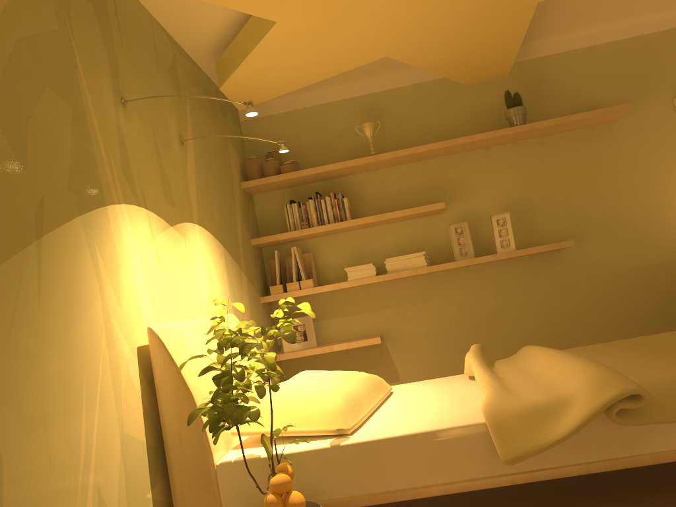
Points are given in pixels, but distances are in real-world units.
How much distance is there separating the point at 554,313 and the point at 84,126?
322 cm

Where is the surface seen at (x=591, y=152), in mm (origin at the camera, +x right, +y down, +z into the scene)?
(1763, -704, 4067)

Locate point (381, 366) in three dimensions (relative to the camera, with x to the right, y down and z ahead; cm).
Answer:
(31, 80, 414)

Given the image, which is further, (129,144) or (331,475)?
(129,144)

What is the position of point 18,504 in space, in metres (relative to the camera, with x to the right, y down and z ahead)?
(-0.74, 0.58, 1.35)

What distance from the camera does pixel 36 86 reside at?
1750 mm

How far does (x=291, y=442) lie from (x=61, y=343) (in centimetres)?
79

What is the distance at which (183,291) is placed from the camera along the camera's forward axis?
2.60 m

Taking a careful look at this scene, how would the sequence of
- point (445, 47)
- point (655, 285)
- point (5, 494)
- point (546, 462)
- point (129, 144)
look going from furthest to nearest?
point (655, 285)
point (445, 47)
point (129, 144)
point (546, 462)
point (5, 494)

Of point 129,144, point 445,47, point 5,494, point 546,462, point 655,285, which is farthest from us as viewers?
point 655,285

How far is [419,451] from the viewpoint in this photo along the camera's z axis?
1.95 metres

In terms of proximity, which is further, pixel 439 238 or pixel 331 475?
pixel 439 238

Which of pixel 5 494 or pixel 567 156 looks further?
pixel 567 156

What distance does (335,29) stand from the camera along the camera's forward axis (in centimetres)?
284

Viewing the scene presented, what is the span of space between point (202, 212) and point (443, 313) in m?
1.89

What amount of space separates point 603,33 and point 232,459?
3789 millimetres

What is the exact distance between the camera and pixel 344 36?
116 inches

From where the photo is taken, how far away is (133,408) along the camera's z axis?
6.44 feet

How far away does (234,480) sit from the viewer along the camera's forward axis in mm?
2009

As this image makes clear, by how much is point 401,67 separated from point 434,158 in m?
0.69

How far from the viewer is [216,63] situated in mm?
3298

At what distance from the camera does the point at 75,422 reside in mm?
1629

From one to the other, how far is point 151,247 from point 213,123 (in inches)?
58.6
